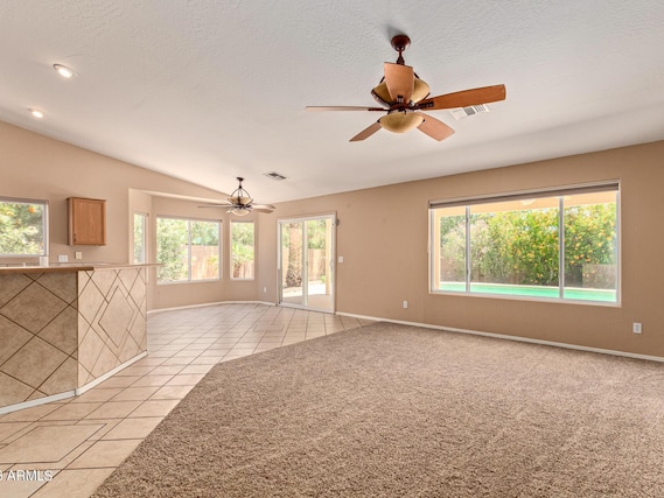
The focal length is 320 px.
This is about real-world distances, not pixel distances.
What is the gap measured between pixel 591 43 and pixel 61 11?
12.9ft

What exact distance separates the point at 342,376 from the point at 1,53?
455 cm

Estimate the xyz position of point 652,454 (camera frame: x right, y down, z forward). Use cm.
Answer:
(200, 128, 192)

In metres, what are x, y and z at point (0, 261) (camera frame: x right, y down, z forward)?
(-4.83, 0.19, 4.90)

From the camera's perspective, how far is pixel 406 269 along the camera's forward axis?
576 cm

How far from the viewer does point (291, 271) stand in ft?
25.7

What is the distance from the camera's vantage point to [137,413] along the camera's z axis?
2604 millimetres

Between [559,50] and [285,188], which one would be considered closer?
[559,50]

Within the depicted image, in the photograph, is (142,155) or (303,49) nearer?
(303,49)

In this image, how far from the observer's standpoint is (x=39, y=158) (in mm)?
5284

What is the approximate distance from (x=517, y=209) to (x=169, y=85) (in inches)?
188

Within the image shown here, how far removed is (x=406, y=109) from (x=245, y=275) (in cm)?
715

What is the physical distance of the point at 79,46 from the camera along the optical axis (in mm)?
2904

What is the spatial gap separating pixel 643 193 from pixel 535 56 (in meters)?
2.61

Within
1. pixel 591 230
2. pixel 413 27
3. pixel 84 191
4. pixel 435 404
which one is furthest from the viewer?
pixel 84 191

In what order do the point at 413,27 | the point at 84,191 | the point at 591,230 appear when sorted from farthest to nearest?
the point at 84,191, the point at 591,230, the point at 413,27

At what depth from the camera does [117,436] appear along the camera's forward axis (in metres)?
2.27

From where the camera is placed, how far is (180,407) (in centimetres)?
267

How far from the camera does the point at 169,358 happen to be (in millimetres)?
3991

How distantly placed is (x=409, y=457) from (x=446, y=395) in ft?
3.29

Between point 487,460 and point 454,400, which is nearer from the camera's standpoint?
point 487,460

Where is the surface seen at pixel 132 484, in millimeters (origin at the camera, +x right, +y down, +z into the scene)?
(-1059, 1257, 1760)

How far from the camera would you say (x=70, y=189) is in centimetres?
559
